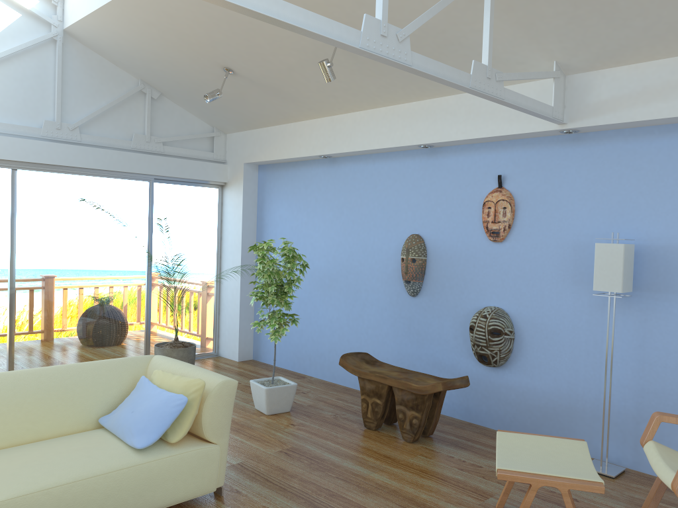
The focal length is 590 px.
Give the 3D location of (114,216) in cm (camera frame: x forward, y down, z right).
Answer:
(584, -37, -223)

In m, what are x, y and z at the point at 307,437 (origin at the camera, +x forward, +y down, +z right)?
(4.17, 1.30, -0.22)

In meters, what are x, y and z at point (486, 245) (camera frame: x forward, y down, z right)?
(4.54, -0.06, 1.14)

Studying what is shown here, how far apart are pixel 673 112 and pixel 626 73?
0.39m

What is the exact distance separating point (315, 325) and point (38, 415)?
10.4 feet

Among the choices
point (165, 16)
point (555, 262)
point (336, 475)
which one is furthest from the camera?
point (165, 16)

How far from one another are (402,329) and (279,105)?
2400 millimetres

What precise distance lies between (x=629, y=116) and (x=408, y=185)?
1906 millimetres

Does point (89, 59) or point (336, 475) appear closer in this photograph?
point (336, 475)

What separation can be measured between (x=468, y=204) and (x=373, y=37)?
7.65ft

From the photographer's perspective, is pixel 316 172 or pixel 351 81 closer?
pixel 351 81

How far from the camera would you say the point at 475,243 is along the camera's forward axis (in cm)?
460

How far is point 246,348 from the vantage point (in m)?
6.60

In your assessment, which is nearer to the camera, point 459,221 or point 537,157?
point 537,157

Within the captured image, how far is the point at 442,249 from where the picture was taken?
4.82m

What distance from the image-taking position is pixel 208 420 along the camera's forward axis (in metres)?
3.08

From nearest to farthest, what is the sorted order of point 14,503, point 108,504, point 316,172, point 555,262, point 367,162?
point 14,503, point 108,504, point 555,262, point 367,162, point 316,172

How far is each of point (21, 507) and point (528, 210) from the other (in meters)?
3.55

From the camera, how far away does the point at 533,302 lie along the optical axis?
4.26 metres

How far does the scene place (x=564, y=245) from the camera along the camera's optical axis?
4099mm

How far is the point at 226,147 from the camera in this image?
6.69 metres

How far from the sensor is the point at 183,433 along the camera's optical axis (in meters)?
2.98

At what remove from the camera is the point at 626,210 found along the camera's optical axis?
380 centimetres
